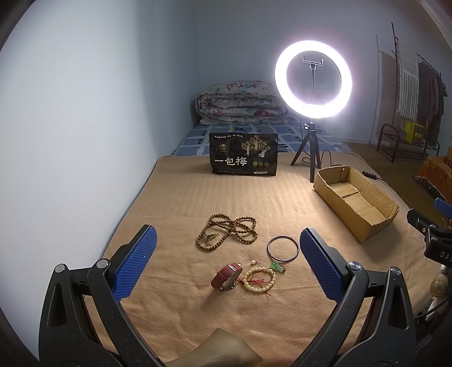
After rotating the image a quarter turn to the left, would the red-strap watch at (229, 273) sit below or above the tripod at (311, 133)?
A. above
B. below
B. below
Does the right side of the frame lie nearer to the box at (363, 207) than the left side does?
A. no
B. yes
B. yes
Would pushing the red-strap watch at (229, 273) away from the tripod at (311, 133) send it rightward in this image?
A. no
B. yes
A. no
